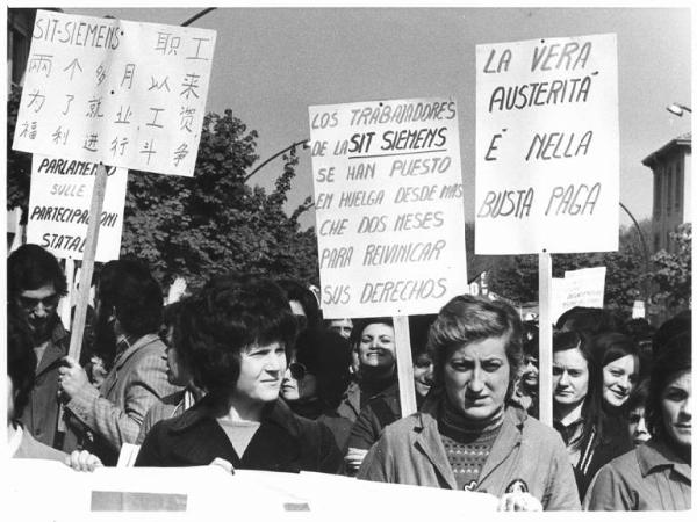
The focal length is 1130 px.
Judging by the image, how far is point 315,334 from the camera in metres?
5.39

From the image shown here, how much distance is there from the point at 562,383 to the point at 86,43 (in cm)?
262

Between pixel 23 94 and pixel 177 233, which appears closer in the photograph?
pixel 23 94

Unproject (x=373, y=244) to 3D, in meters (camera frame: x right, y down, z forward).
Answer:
(0.11, -0.08, 5.06)

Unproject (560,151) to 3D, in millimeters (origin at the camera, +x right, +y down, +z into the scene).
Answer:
(876, -454, 4672)

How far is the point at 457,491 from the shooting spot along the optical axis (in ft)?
11.5

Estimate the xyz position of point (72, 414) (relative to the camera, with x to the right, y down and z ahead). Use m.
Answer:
(-1.13, 0.63, 4.62)

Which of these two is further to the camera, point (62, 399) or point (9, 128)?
point (9, 128)

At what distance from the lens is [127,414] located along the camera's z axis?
14.9 feet

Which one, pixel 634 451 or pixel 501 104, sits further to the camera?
pixel 501 104

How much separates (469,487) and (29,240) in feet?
12.3

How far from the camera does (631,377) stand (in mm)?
5156

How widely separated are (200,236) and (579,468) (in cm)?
763

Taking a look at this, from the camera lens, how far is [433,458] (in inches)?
141

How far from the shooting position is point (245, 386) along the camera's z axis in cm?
363

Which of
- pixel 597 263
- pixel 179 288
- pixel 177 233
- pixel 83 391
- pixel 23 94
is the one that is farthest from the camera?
pixel 597 263

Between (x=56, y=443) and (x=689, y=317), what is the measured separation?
3.00 metres

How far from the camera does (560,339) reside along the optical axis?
515 centimetres

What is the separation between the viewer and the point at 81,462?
3445mm

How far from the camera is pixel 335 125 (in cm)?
523

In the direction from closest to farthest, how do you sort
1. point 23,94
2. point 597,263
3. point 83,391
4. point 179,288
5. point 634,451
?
point 634,451 < point 83,391 < point 23,94 < point 179,288 < point 597,263

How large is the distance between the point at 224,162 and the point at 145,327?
6563 mm

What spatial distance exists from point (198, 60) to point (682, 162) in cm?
3431
